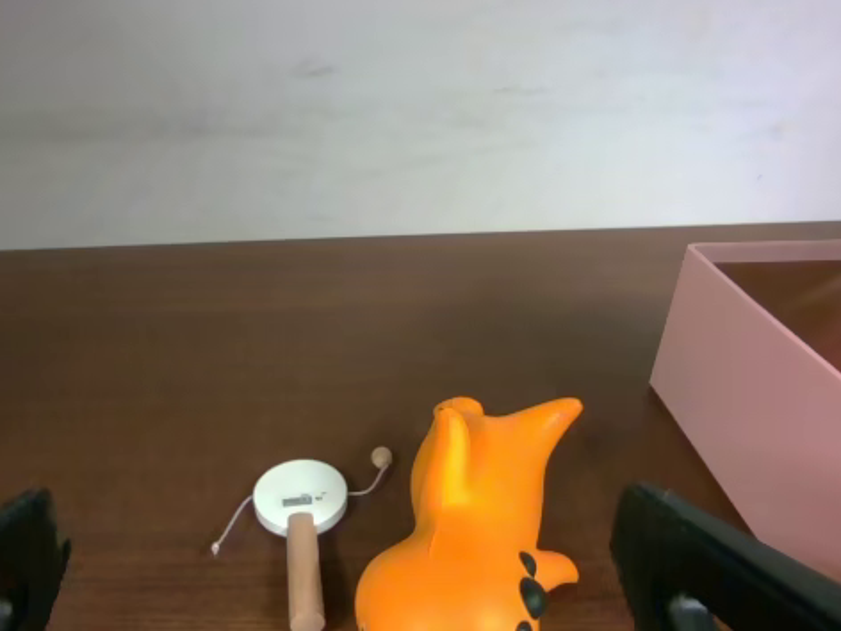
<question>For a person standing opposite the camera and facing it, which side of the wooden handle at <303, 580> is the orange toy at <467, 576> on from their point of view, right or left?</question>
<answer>left</answer>
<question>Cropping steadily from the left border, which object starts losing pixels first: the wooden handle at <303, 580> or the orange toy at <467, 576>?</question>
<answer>the wooden handle</answer>
